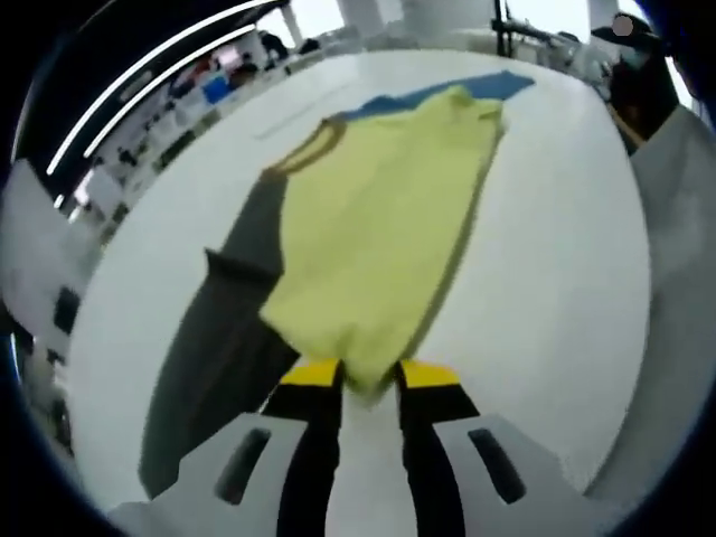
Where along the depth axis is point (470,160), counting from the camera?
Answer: 19.0 centimetres
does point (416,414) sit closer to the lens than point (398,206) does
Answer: yes
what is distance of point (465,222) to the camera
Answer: 16.1 centimetres
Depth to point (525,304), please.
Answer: 12.0 centimetres
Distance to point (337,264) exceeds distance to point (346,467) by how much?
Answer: 6.8 centimetres
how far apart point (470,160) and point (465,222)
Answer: 7.5 centimetres
